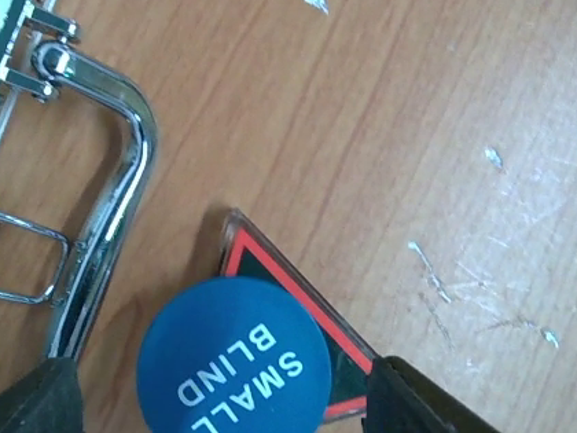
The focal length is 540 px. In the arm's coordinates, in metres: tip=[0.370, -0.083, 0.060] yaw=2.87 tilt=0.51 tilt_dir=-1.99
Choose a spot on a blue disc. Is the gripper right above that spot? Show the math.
Blue disc: pixel (236, 375)
Where the gripper would land: (210, 350)
Offset right in the picture ≈ 0.006 m
Offset up in the picture ≈ -0.006 m
Picture right, in the arm's axes = (cos(yaw), sin(yaw)) = (cos(2.87), sin(2.87)) = (-0.963, 0.268)
Picture up, in the arm's axes = (-sin(yaw), cos(yaw)) = (-0.268, -0.963)
Move = offset right × picture right + offset up × picture up = 0.006 × (-0.963, 0.268) + (-0.006) × (-0.268, -0.963) = (-0.004, 0.007) m
New position = tip + move = (0.370, -0.083) + (-0.004, 0.007) = (0.366, -0.076) m
Length of the move = √((-0.004)² + 0.007²) = 0.008 m
Lined up (within 0.02 m)? 0.008 < 0.02, so yes
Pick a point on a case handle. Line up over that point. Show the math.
Case handle: pixel (125, 187)
Where the gripper would land: (210, 350)
Offset right in the picture ≈ -0.021 m
Offset up in the picture ≈ 0.040 m
Picture right, in the arm's axes = (cos(yaw), sin(yaw)) = (cos(2.87), sin(2.87)) = (-0.963, 0.268)
Picture up, in the arm's axes = (-sin(yaw), cos(yaw)) = (-0.268, -0.963)
Move = offset right × picture right + offset up × picture up = -0.021 × (-0.963, 0.268) + 0.040 × (-0.268, -0.963) = (0.010, -0.044) m
New position = tip + move = (0.370, -0.083) + (0.010, -0.044) = (0.380, -0.127) m
Length of the move = √(0.010² + (-0.044)²) = 0.045 m
Lined up already (within 0.02 m)? 0.045 ≥ 0.02, so no
